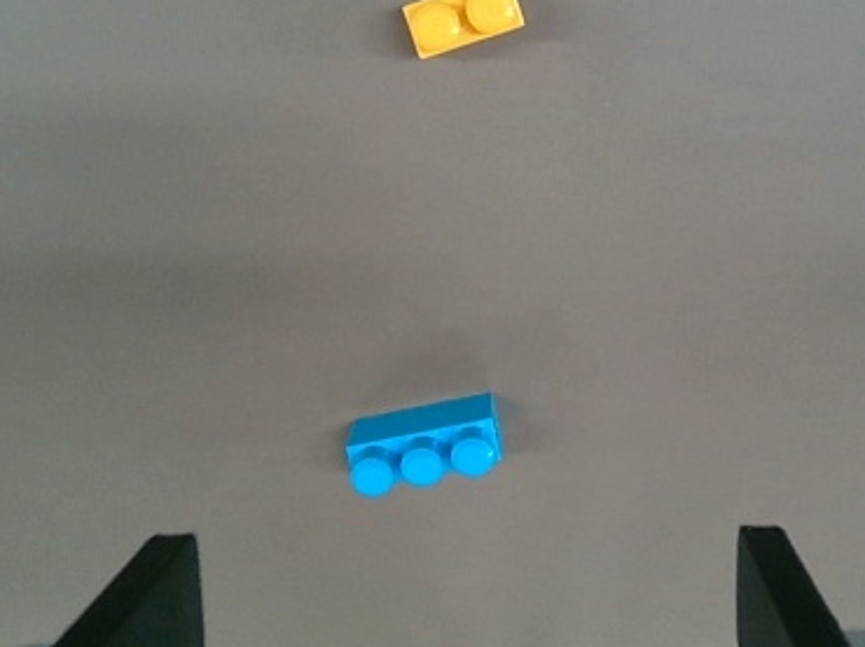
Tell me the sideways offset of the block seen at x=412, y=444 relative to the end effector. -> 6.4 cm to the left
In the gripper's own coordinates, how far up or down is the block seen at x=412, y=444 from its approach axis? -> 12.3 cm down
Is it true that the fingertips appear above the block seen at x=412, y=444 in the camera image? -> no
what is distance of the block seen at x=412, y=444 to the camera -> around 56.4 cm
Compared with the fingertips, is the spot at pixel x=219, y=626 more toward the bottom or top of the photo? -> bottom
